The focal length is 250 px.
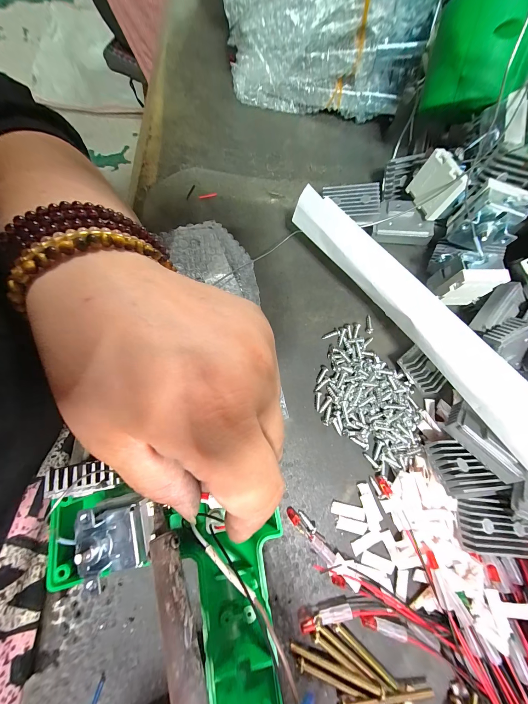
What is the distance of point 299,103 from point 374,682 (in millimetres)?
439

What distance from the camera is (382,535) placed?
16.4 cm

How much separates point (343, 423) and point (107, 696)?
0.657 ft

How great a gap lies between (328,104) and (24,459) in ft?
1.207

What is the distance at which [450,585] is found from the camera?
15.4cm

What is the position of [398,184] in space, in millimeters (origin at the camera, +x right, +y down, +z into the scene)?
(113, -141, 210)

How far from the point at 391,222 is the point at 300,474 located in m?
0.208

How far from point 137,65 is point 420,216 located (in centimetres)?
74.7

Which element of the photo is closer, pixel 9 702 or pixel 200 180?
pixel 9 702

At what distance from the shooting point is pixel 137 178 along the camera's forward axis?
8.48 inches

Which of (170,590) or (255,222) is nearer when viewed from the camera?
(170,590)

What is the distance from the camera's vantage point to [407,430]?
17.2 cm

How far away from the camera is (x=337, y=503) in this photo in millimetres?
165

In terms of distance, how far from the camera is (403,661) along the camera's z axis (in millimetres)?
152

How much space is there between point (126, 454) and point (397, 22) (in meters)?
0.337

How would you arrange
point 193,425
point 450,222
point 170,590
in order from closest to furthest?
point 193,425 < point 170,590 < point 450,222

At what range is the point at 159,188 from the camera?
20.9 centimetres

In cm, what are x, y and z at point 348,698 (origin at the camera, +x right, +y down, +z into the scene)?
(4.8, 19.7, 14.1)

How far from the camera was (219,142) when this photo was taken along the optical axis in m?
0.225

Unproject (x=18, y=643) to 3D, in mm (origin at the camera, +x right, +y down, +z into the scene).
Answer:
(-128, 152, 130)

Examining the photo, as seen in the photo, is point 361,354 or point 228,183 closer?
point 361,354

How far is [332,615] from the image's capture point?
14.8 cm

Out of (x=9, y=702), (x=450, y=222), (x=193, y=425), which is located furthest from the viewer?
(x=450, y=222)
